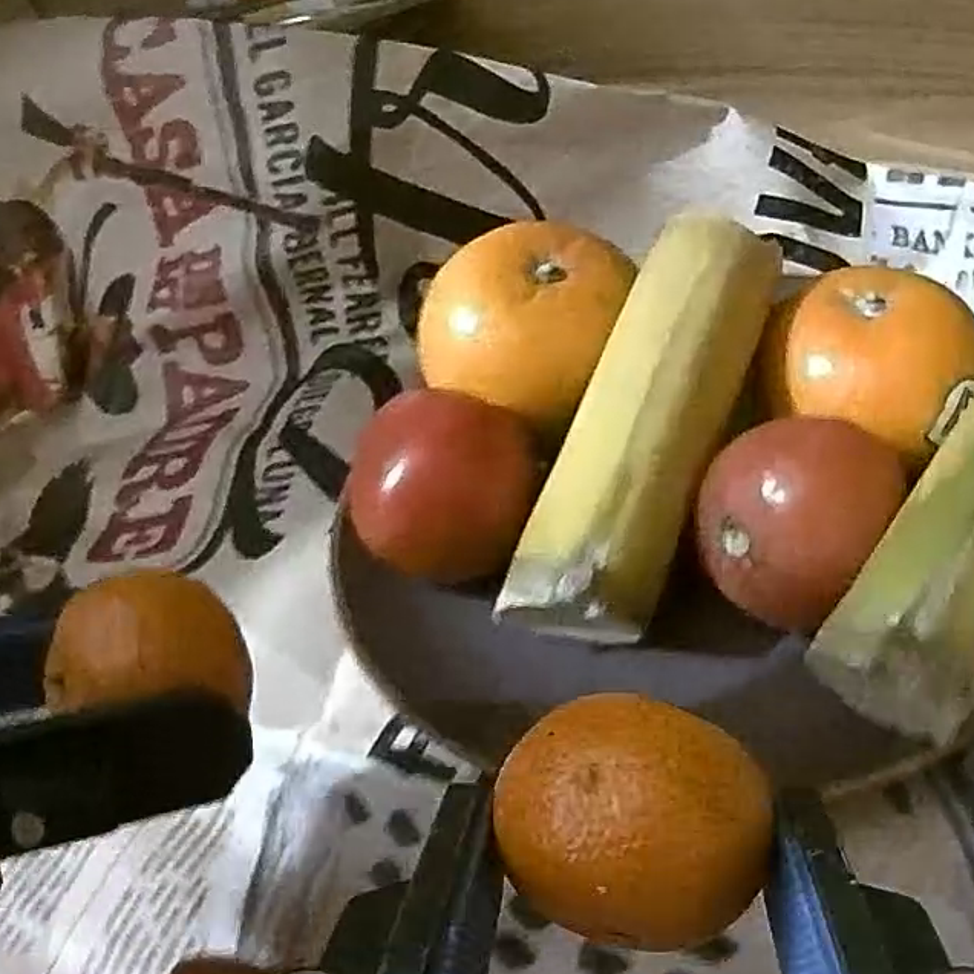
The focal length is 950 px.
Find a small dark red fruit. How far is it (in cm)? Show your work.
Location: (441, 489)
Edges: (411, 575), (470, 397)
Size in the image = sqrt((470 - 411)^2 + (575 - 397)^2) = 188 px
Actual size: about 4.4 cm
Depth = focal length * actual size / size in the image = 950 * 4.4 / 188 = 22.2 cm
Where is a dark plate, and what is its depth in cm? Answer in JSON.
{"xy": [467, 674], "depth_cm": 21.0}
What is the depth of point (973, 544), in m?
0.160
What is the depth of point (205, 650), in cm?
13.6
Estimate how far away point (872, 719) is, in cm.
18.0
